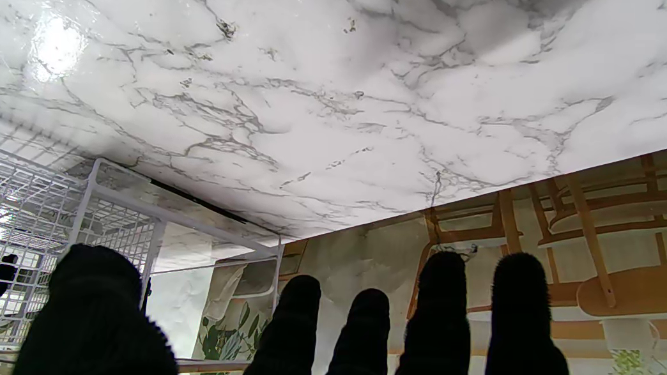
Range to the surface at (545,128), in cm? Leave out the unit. 25
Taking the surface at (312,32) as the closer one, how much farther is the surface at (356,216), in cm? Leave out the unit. 24
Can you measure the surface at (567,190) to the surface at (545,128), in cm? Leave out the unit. 33
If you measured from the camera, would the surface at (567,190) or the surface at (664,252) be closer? surface at (664,252)
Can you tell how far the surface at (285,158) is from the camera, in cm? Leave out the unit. 31
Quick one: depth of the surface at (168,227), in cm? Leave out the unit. 50
